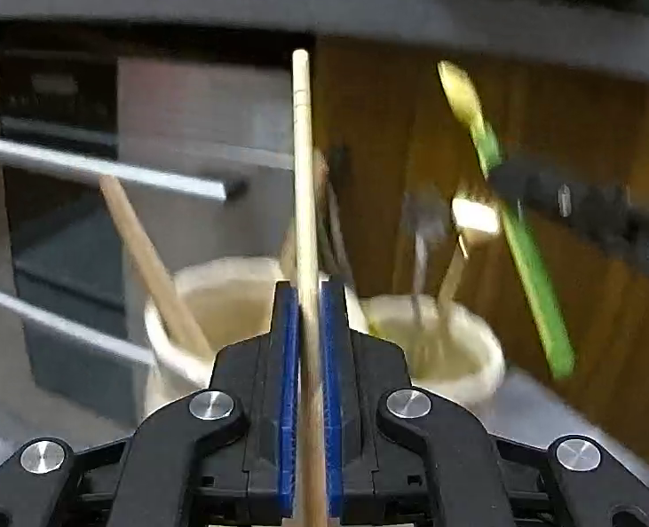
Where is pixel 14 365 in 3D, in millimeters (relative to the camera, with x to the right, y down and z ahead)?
(-472, 176, 741)

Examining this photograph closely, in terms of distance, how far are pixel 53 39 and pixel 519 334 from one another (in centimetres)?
59.4

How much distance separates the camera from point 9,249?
641 millimetres

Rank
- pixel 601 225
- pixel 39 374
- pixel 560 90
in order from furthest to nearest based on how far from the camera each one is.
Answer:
pixel 39 374 > pixel 560 90 > pixel 601 225

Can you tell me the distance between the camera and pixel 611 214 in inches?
6.30

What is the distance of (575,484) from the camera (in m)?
0.066

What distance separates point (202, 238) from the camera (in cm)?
54.5

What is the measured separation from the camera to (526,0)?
35.5cm

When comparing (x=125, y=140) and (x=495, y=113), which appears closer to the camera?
(x=495, y=113)

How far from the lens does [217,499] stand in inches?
2.82

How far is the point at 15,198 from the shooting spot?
0.601 m

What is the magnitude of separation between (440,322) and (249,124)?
0.922ft

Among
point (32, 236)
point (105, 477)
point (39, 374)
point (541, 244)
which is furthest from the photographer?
point (39, 374)

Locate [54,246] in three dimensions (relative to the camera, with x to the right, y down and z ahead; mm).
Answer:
(-328, -11, 612)

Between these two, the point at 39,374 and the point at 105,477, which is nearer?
the point at 105,477

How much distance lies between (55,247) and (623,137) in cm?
62.1

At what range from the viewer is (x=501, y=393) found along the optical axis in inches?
16.27

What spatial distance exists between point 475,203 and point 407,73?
0.174 m

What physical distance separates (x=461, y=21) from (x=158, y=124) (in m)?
0.303

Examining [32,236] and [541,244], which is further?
[32,236]

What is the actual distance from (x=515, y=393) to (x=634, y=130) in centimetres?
23.6

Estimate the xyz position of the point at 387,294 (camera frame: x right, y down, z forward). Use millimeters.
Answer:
(59, 30, 517)

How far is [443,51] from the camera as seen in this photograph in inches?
16.19
